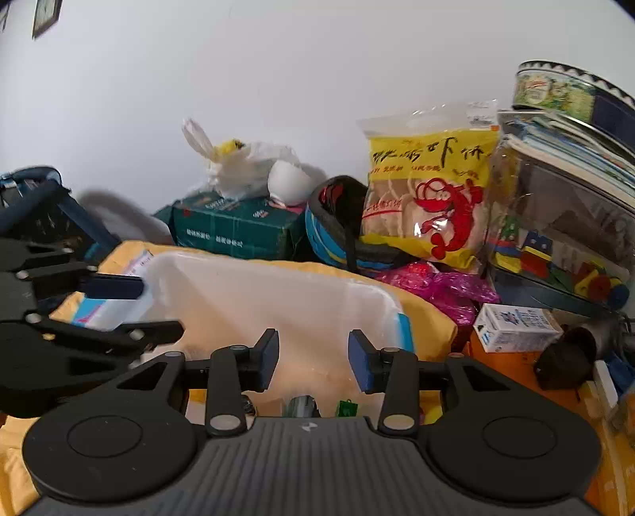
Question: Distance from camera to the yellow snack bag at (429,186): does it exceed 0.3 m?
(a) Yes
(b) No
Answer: a

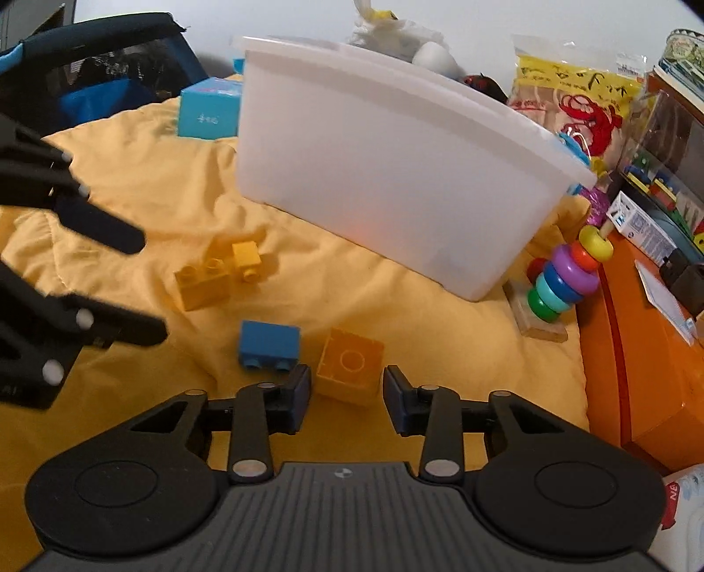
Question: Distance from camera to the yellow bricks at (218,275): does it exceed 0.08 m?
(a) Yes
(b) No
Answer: a

